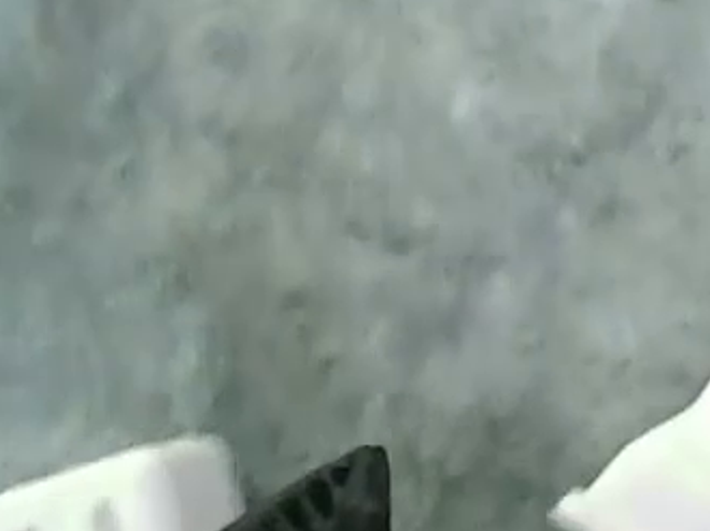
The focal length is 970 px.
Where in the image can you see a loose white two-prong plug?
(691, 486)

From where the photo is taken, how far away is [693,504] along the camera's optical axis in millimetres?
112

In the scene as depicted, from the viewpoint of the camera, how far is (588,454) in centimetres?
12.8

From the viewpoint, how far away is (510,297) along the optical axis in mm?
135

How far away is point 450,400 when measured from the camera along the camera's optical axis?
13.5cm

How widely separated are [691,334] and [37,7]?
0.116 meters

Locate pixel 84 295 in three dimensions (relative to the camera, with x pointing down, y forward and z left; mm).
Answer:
(5, 157, 42)

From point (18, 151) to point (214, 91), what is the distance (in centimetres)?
3.5

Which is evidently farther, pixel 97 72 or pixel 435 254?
pixel 97 72

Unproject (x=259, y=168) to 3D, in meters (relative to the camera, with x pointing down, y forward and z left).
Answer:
(-0.015, 0.150, 0.014)

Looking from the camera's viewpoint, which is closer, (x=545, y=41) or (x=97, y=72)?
(x=545, y=41)

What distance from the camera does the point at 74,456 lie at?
15.4 cm

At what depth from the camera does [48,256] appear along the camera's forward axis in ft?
0.525

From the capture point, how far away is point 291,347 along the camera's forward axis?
144 millimetres

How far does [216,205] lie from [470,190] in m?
0.040

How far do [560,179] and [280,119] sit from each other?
0.044 metres

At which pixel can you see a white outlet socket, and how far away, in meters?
(100, 529), 0.129 meters

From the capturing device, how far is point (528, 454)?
13.1 cm
